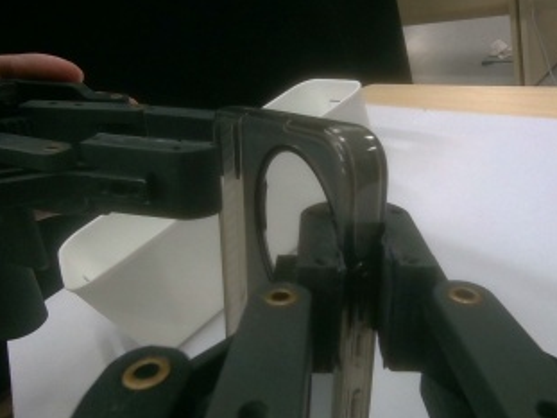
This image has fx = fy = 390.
farther from camera: the point at (400, 173) or the point at (359, 264)? Tell me briefly. Probably the point at (400, 173).
Measure the straight-line distance from the point at (299, 61) to the point at (430, 269). [mm] A rough figure will do. Answer in a sentence. I get 1243 mm.
Who is nearer to the camera, the point at (430, 269) or the point at (500, 169)? Answer in a sentence. It looks like the point at (430, 269) is nearer.
So is the point at (67, 330) further from the camera than 200 mm, would you say? True or false? True.
From the point at (51, 31), how far is the point at (359, 264), in mm? A rough figure will do. Tell me briefly. Approximately 980 mm.
Compute the depth of the point at (299, 61) in camera coordinates. [mm] A rough figure will do. Answer in a sentence. I'd say 1221 mm.
